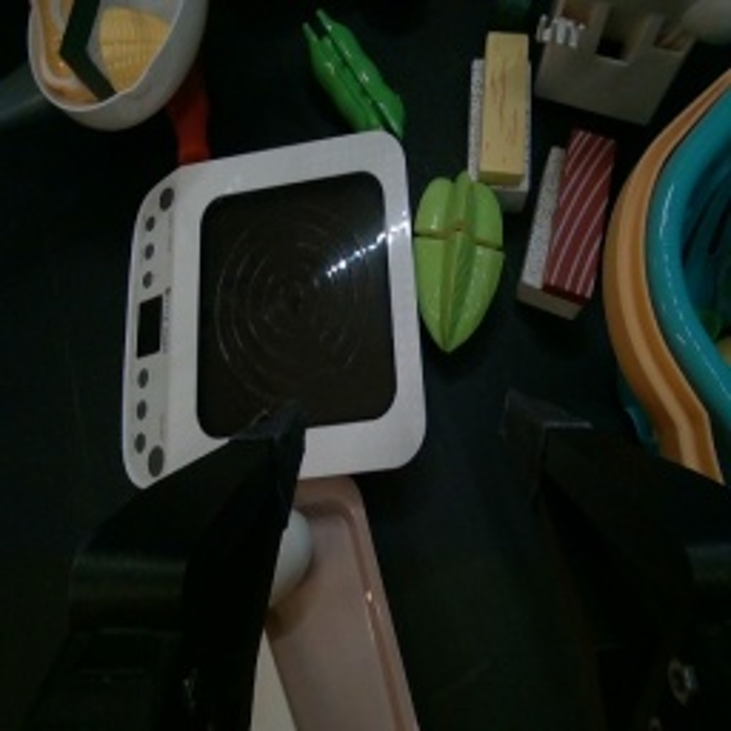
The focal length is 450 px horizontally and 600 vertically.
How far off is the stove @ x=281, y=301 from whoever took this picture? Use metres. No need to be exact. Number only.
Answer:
0.28
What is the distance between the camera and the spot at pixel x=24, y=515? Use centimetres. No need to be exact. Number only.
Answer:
31
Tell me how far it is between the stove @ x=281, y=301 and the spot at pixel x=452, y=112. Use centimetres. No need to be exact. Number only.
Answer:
17
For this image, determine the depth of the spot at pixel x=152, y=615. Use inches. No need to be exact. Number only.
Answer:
3
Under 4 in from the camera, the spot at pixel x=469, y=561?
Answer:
No.
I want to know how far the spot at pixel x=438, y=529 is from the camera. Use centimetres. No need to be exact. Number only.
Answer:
27
